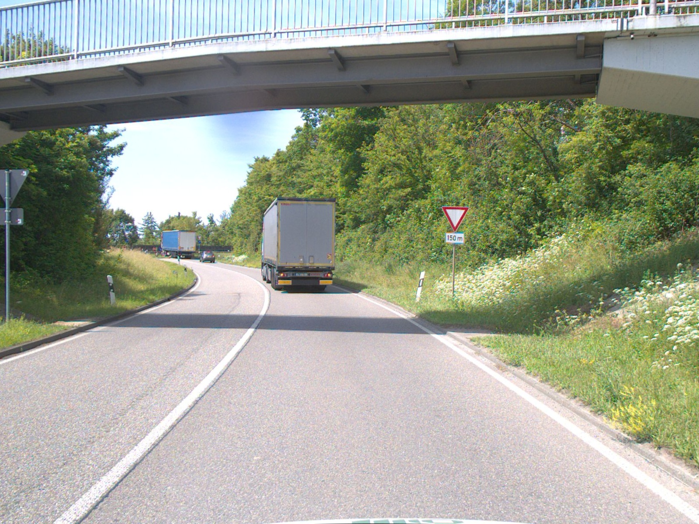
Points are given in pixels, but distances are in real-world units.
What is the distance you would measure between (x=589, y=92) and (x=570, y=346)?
19.4ft

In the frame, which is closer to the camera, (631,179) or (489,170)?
(631,179)

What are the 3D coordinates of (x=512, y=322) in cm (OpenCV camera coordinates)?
(348, 122, 1499)

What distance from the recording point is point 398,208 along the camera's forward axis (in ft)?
153

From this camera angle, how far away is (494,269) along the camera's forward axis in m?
21.9

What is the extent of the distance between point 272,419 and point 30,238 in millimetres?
19665

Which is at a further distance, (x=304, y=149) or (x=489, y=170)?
(x=304, y=149)

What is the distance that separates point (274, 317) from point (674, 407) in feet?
42.9

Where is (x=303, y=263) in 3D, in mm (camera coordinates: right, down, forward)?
(-1946, 77, 30169)

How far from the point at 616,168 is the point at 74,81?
16.0 m

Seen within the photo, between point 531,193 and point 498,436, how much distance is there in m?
18.2

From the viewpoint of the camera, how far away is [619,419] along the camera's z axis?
6.35m

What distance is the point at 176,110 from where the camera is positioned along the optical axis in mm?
17138

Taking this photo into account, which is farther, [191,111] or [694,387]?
[191,111]

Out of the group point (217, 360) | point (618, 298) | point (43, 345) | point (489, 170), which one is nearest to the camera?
point (217, 360)

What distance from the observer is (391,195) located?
3965 cm

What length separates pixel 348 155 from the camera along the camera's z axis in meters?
59.1

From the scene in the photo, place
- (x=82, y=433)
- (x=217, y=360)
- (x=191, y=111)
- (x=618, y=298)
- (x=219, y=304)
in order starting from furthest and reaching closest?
(x=219, y=304) → (x=191, y=111) → (x=618, y=298) → (x=217, y=360) → (x=82, y=433)

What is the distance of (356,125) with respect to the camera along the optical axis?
54.2 m

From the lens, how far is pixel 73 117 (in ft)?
58.9

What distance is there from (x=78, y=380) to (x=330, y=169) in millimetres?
56837

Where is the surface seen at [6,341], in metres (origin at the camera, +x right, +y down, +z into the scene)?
(-5.79, 1.28, 12.11)

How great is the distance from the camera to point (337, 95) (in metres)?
16.0
